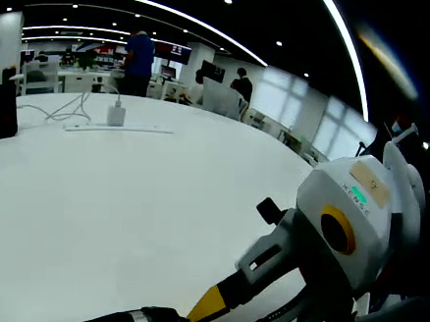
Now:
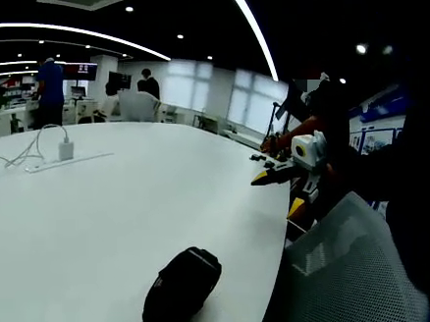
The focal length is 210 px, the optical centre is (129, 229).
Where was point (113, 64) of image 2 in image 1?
[209, 54]
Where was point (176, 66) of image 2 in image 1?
[272, 74]
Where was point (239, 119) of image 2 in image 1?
[323, 148]
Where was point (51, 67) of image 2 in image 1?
[142, 40]
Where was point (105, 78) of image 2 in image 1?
[198, 65]
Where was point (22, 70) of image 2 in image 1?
[116, 39]
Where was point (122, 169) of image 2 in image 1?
[172, 151]
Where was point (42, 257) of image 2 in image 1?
[9, 225]
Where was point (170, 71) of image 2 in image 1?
[265, 77]
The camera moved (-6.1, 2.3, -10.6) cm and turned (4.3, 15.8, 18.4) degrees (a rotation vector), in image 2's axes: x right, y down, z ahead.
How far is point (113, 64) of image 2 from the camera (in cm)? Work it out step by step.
Match in image 1: (209, 54)
Lens distortion: too large to triangulate
Depth ≈ 454.3 cm
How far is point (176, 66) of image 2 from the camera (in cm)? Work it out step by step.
Match in image 1: (272, 74)
Lens distortion: too large to triangulate
Depth ≈ 418.6 cm
